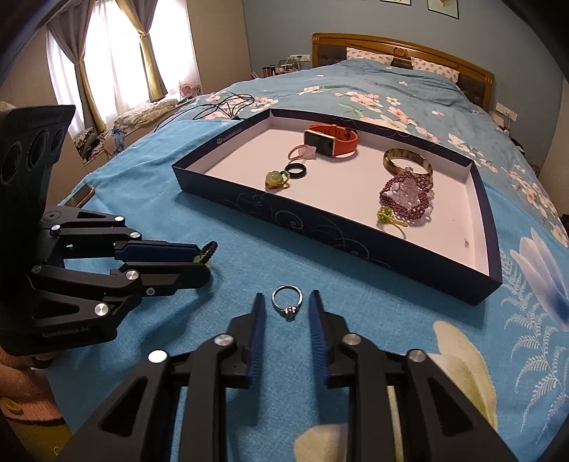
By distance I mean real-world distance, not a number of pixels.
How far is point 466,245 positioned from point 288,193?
17.1cm

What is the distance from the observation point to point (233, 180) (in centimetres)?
21.7

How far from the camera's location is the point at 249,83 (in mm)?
1011

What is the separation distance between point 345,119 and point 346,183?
4.67 inches

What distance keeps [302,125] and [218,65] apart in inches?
100.79

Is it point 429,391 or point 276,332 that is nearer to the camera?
point 429,391

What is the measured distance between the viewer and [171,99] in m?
1.654

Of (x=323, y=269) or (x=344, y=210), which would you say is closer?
(x=323, y=269)

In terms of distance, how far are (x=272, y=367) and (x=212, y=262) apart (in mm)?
86

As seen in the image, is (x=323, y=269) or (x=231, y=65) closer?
(x=323, y=269)

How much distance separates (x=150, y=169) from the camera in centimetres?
25.8

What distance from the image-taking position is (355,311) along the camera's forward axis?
0.123 metres

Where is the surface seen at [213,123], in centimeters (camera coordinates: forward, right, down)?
(35.5, -13.8, -23.5)

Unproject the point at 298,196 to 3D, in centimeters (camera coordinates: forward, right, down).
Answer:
(19.1, 1.1, -4.4)

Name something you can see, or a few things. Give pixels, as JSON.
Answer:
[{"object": "phone", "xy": [80, 195]}, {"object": "silver ring", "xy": [287, 300]}]

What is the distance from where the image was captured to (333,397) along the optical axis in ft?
0.305

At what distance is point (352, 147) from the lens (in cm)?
22.6

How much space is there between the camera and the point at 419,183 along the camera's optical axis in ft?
0.552
